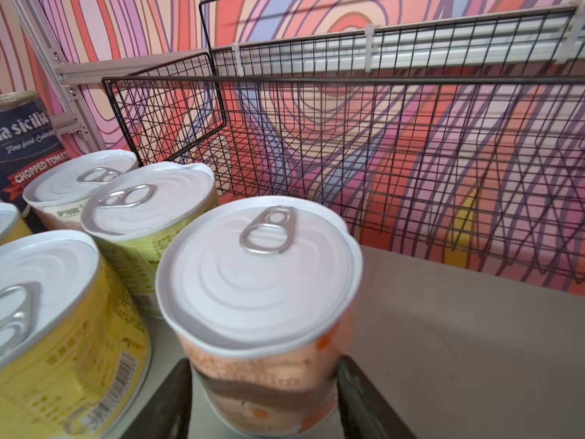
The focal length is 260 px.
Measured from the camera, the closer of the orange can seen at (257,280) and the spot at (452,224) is the orange can seen at (257,280).
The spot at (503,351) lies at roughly 5.1 inches from the camera.
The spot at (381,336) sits 5.4 inches from the camera.
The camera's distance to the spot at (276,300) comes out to 2.7 inches.
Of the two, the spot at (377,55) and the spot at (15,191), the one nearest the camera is the spot at (15,191).
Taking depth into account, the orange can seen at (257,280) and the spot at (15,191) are 8.7 inches apart.
